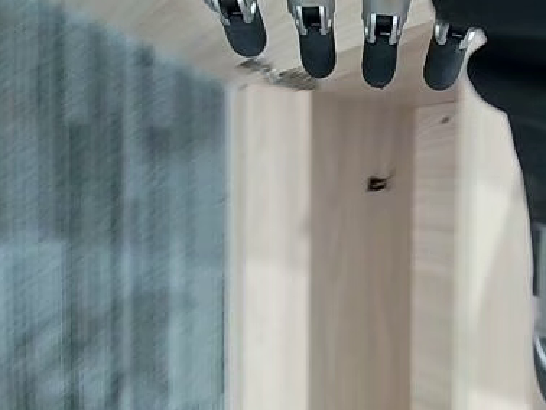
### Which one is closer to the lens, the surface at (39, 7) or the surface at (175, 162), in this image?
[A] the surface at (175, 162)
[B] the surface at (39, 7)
B

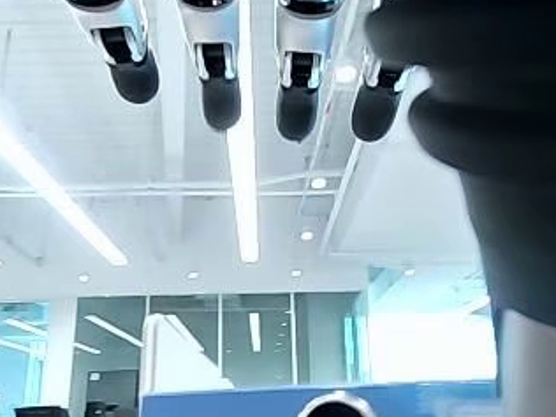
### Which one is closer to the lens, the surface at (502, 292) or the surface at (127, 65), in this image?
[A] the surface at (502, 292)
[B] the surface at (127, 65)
A

